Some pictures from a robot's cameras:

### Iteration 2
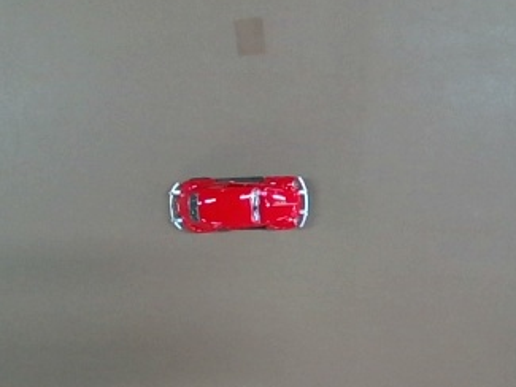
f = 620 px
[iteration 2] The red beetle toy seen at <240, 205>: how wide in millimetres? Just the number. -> 42

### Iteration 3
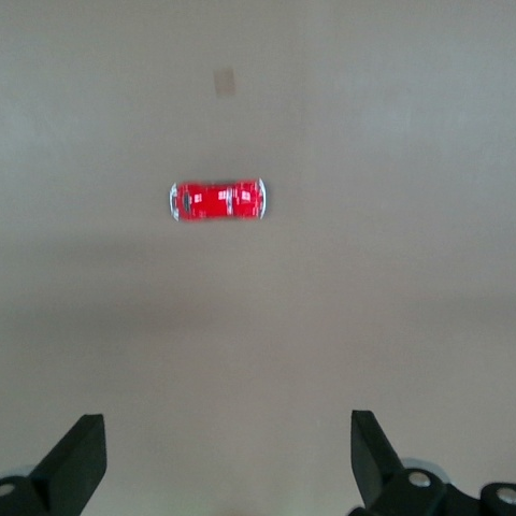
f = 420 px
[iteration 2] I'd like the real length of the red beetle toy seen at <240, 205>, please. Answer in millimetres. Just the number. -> 120
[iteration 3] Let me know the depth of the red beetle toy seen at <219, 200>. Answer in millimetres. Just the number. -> 505
